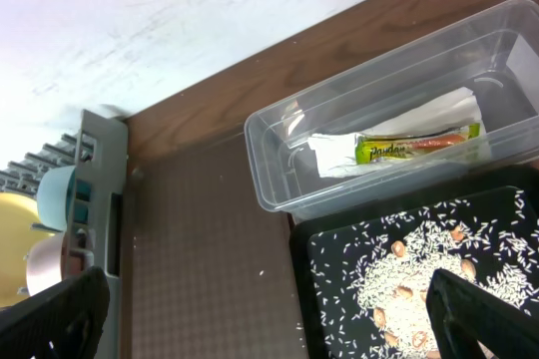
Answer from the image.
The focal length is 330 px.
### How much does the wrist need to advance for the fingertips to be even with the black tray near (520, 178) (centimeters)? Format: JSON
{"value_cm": 23.7}

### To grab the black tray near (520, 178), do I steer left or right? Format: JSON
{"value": "right"}

